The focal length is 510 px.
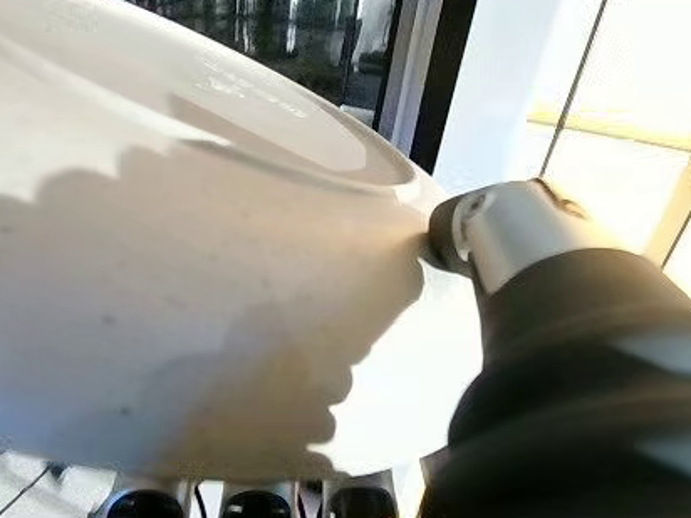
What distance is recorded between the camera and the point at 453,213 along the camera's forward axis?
10.5 cm

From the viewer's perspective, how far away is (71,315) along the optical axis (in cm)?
7.1

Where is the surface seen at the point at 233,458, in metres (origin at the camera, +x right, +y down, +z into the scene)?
(-0.019, 0.035, 0.086)

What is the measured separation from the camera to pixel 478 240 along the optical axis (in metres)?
0.09

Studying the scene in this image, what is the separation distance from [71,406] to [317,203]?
5.4cm

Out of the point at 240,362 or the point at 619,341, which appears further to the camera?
the point at 240,362

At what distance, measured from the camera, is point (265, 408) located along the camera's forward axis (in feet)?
0.28

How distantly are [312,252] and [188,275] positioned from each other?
0.02m

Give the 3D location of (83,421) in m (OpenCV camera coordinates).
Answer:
(-0.040, 0.025, 0.074)

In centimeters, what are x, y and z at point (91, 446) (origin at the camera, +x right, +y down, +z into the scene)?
(-3.9, 2.9, 7.5)

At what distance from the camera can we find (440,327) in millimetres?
109

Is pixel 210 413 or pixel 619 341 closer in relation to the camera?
pixel 619 341

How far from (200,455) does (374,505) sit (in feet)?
0.12

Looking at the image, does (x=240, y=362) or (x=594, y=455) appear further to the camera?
(x=240, y=362)

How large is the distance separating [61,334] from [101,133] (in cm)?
3.1

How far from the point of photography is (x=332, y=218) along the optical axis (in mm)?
97

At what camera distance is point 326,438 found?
3.78 inches

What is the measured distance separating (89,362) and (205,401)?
0.02 metres

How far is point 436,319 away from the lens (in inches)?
4.25

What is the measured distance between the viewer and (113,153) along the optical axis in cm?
7.6
